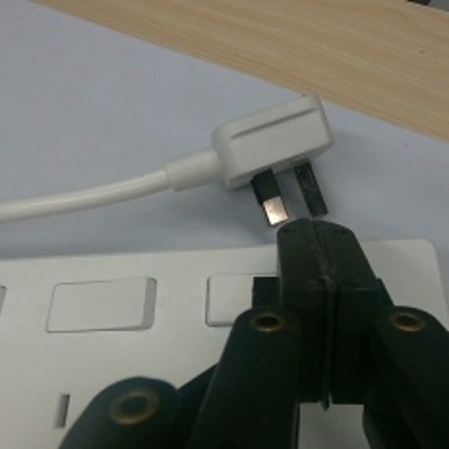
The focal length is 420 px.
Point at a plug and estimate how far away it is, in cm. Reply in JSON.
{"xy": [269, 142], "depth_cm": 12.4}
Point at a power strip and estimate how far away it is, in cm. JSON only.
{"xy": [2, 337], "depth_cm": 11.3}
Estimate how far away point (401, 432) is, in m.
0.07
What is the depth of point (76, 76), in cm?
19.2
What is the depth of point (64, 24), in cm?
20.9
